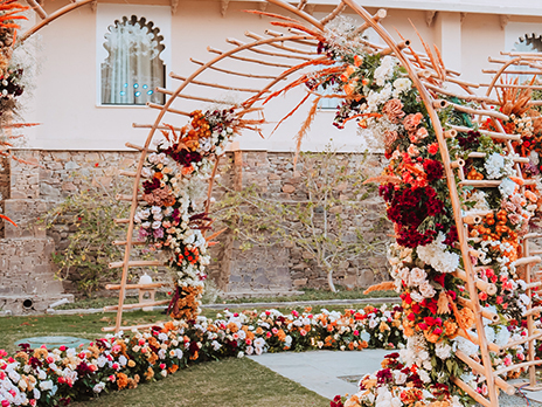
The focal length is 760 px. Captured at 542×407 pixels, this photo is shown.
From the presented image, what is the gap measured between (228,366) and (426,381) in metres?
3.30

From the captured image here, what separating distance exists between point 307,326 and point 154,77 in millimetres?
6433

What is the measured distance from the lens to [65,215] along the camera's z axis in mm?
12794

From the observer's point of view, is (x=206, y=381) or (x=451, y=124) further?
(x=206, y=381)

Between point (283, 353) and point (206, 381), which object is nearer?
point (206, 381)

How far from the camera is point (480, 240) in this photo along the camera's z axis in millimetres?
6574

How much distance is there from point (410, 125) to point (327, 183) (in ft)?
30.5

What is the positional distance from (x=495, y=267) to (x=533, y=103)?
1.66 m

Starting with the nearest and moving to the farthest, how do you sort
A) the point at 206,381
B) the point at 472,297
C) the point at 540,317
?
the point at 472,297 < the point at 206,381 < the point at 540,317

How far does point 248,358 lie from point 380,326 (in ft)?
6.18

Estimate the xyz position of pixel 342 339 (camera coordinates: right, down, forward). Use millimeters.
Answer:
(819, 1625, 9159)

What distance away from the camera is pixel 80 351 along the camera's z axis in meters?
6.69

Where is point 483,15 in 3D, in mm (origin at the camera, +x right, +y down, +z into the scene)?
(3950, -3557, 15169)

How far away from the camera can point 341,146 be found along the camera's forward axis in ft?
47.9

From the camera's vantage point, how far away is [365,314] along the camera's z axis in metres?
9.56

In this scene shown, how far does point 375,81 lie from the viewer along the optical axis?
16.9 ft

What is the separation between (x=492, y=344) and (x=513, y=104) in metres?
3.05

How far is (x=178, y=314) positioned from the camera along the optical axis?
8265mm

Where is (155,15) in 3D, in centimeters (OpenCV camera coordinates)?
(-210, -336, 1352)

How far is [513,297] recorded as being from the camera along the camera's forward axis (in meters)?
7.78

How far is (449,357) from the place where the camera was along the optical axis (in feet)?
16.1

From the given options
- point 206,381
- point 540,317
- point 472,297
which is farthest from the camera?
point 540,317

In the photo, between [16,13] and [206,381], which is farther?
[206,381]
